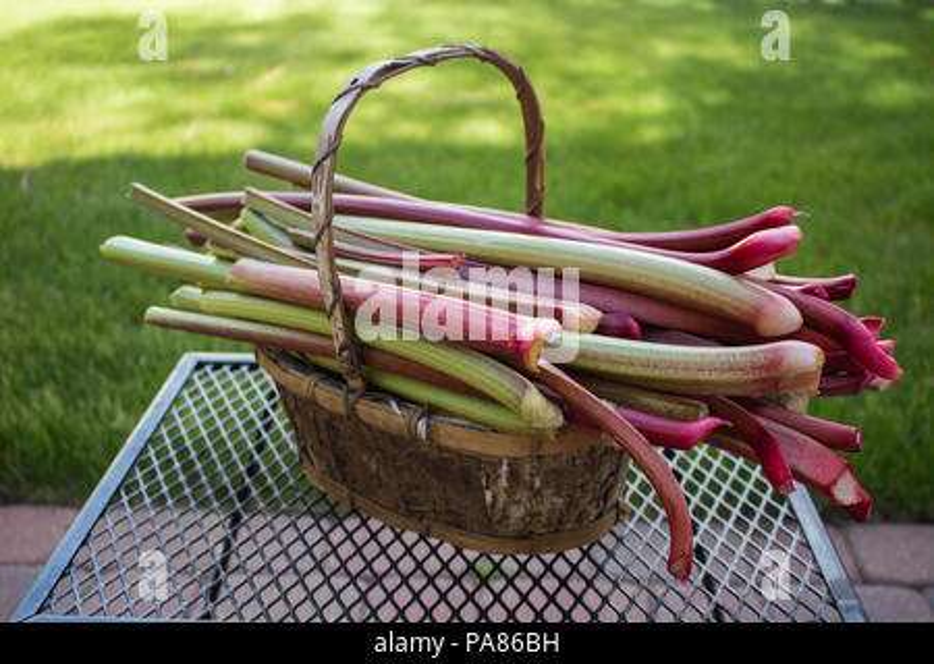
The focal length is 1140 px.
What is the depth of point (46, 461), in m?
1.19
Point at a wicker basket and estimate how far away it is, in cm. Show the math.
Pixel: (436, 445)
Endpoints: (337, 96), (486, 548)
Size in pixels = √((486 − 337)² + (548 − 96)²) = 476 px
Physical size ≈ 33.7 cm
Distance from the camera = focal length × physical size ÷ size in pixels = 1140 × 33.7 ÷ 476 = 80.7 cm
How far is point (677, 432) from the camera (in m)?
0.73
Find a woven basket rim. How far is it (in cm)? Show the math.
Pixel: (414, 413)
Endpoints: (260, 364), (613, 447)
Size in pixels = √((613 − 260)² + (447 − 364)²) = 363 px
Physical size ≈ 24.4 cm
Distance from the camera = focal length × physical size ÷ size in pixels = 1140 × 24.4 ÷ 363 = 76.6 cm
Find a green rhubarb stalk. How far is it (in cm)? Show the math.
Pixel: (605, 270)
Endpoints: (343, 216), (800, 316)
Size in pixels = √((800 − 343)² + (316 − 216)²) = 468 px
Physical size ≈ 32.7 cm
Distance from the camera = focal length × physical size ÷ size in pixels = 1140 × 32.7 ÷ 468 = 79.7 cm
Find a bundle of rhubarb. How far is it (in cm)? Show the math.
Pixel: (538, 326)
Endpoints: (108, 239), (893, 382)
Size in pixels = √((893 − 108)² + (382 − 239)²) = 798 px
Physical size ≈ 55.1 cm
Distance from the camera = focal length × physical size ÷ size in pixels = 1140 × 55.1 ÷ 798 = 78.7 cm
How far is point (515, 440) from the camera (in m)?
0.75
